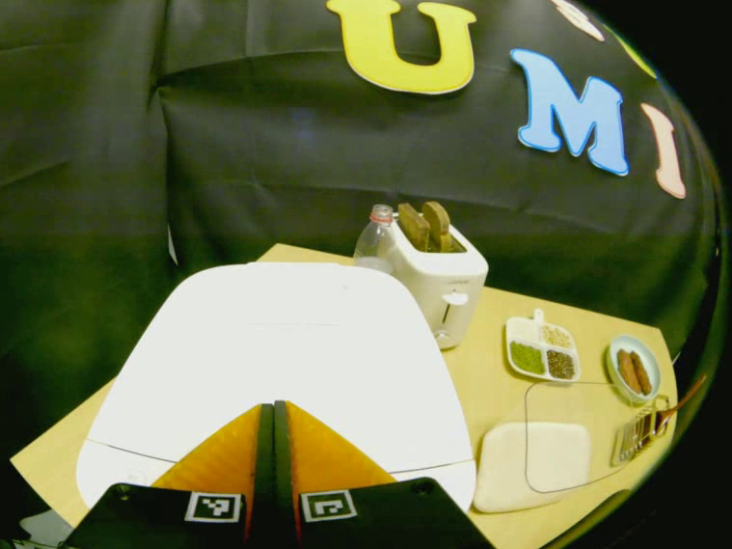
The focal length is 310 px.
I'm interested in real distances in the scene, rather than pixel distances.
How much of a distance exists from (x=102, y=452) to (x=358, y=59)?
2.768ft

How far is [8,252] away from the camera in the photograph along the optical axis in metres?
0.310

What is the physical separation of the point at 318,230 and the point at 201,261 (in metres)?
0.413

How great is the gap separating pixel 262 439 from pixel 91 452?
0.378 feet

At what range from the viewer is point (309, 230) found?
2.621 feet

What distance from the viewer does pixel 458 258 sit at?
1.467ft

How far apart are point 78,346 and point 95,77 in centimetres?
83.9

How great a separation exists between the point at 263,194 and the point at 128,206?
37.9 centimetres

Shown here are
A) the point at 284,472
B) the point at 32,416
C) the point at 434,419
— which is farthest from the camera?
the point at 32,416

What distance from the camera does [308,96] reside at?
24.36 inches

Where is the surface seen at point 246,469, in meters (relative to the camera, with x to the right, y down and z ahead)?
(-0.036, 0.080, 0.083)

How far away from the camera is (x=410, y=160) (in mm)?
686

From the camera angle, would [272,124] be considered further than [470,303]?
Yes

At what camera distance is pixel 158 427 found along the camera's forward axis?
13.2 cm

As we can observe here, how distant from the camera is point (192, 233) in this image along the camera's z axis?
822mm

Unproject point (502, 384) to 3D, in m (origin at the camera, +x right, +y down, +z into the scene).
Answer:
(0.238, 0.195, 0.444)

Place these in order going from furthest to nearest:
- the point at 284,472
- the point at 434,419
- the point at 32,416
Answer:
the point at 32,416 → the point at 434,419 → the point at 284,472

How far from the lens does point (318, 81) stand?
1.960 ft

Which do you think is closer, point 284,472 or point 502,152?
point 284,472

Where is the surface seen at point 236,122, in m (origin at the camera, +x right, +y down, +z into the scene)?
(-0.300, -0.450, 0.649)

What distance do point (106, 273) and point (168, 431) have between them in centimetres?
73.8

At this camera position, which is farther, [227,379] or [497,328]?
[497,328]

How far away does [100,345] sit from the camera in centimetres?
60.5
